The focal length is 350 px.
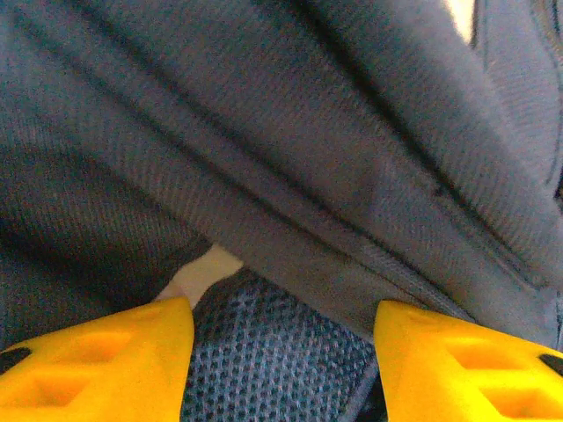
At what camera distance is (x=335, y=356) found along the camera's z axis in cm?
10.4

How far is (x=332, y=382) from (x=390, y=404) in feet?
0.07

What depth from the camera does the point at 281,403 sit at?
0.322ft

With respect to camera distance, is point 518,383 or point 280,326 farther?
point 280,326

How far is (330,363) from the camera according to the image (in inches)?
4.06

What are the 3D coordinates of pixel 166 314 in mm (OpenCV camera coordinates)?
(-26, 24, 78)

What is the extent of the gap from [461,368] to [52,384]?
71mm

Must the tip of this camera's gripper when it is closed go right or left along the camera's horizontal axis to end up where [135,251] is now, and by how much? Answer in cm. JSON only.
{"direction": "left", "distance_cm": 3.8}

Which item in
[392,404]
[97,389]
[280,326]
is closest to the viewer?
[97,389]

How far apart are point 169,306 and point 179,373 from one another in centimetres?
1.7

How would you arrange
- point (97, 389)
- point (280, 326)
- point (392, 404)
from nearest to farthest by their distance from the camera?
point (97, 389)
point (392, 404)
point (280, 326)

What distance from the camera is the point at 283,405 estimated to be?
0.322 feet

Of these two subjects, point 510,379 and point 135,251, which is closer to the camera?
point 510,379

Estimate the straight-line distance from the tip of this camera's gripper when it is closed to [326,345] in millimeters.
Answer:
20

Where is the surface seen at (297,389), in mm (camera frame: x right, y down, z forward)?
(5, 53, 100)

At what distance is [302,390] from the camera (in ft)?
0.33

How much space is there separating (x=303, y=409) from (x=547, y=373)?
0.211 ft

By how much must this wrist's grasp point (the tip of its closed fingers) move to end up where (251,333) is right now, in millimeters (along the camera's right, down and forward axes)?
(-9, 6, 4)

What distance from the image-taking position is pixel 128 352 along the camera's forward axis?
0.06 meters

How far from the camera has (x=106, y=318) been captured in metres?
0.08

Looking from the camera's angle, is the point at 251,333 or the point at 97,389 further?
the point at 251,333

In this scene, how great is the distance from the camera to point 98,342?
0.07 meters

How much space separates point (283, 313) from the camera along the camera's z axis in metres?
0.10

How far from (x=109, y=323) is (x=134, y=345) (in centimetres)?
1.1

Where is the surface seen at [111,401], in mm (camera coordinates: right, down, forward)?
(-26, 30, 53)
